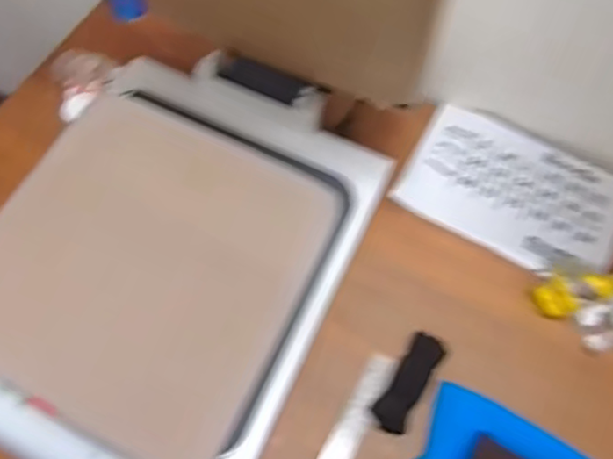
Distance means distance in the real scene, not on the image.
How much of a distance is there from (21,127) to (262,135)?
1.386ft

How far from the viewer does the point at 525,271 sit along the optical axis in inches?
35.20

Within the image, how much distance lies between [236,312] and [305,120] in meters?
0.281

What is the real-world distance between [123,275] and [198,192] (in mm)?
135

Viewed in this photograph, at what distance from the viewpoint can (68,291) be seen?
2.385 feet

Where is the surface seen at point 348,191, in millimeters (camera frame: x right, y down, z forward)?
(50, -54, 816)

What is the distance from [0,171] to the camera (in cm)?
91.2

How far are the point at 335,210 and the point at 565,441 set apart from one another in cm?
40.5

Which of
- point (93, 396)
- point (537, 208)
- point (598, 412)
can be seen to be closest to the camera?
point (93, 396)

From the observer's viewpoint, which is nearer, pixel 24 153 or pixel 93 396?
pixel 93 396

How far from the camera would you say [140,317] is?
2.360 feet

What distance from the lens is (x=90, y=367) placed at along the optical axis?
2.311ft

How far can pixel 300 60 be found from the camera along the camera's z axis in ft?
2.516

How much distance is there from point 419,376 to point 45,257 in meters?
0.491

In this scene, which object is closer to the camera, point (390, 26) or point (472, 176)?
point (390, 26)

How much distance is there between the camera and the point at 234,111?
0.823 metres

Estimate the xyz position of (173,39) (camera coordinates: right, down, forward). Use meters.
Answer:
(-0.252, -0.355, 1.080)

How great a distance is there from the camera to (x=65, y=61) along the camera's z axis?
0.991m

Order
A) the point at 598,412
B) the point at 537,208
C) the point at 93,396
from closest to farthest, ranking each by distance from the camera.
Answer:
1. the point at 93,396
2. the point at 598,412
3. the point at 537,208

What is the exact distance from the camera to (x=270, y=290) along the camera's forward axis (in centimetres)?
73.7

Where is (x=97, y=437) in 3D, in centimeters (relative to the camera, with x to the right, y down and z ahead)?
(-23.9, 23.0, 69.1)

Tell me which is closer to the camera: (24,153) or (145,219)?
(145,219)

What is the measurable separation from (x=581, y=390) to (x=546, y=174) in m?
0.309
